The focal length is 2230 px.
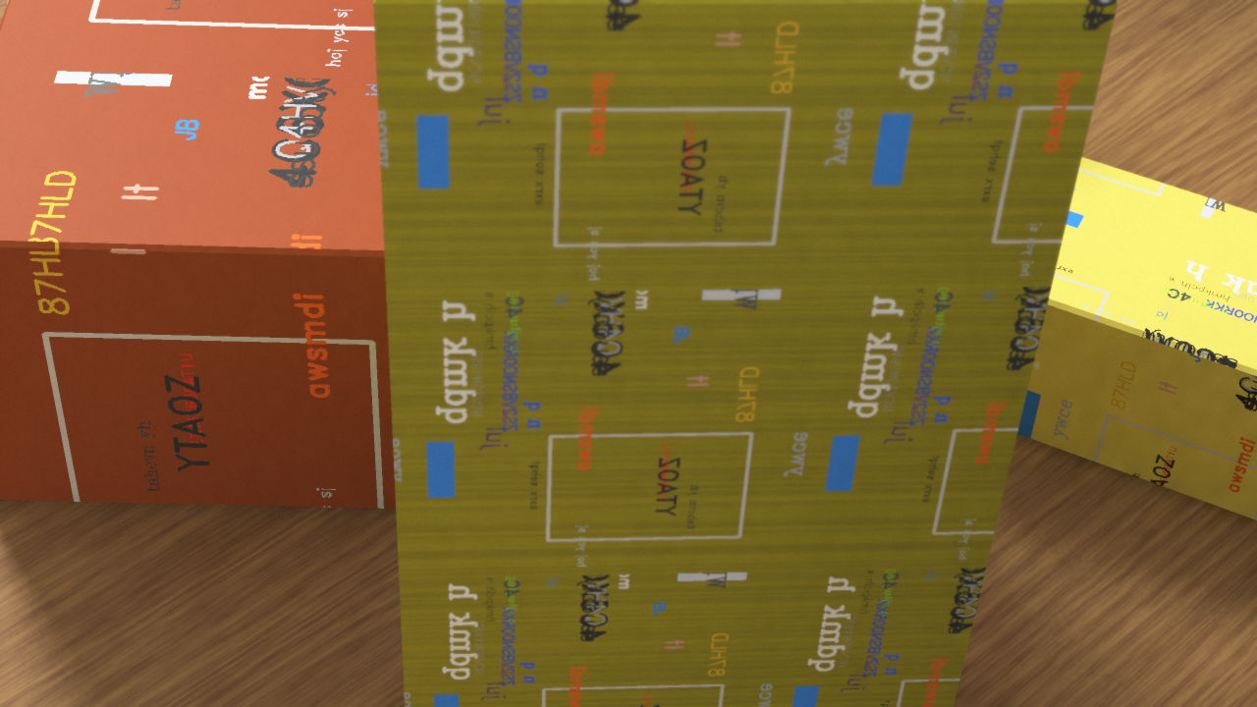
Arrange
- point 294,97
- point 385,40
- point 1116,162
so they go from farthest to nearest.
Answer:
point 1116,162, point 294,97, point 385,40

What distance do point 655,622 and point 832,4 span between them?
110 mm

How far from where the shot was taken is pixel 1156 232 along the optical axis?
0.426 meters

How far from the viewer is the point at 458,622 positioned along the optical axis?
0.323 metres

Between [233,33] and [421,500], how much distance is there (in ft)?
0.465

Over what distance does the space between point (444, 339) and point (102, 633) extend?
0.137 meters

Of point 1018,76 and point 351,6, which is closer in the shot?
point 1018,76

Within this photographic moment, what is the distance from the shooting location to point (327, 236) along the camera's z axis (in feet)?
1.224

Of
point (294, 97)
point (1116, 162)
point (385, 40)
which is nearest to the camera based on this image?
point (385, 40)

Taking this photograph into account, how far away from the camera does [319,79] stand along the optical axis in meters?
0.404

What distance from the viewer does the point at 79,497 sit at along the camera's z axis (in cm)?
41.1

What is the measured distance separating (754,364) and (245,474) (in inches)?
5.79

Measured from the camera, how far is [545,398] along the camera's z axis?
0.292 m

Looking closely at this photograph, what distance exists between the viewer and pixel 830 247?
27.7 cm

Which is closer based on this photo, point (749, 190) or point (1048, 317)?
point (749, 190)

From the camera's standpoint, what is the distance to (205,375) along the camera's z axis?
390mm

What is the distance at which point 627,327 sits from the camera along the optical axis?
0.933ft

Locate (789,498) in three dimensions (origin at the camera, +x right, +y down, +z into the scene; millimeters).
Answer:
(22, 20, 309)

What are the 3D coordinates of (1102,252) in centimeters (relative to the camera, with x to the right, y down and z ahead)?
(9.0, -1.9, 42.1)

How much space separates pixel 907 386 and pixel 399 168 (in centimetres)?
7.6

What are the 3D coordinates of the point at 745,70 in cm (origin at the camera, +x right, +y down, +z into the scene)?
(1.4, -3.3, 25.7)

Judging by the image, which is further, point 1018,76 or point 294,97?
point 294,97

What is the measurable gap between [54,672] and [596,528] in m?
0.124
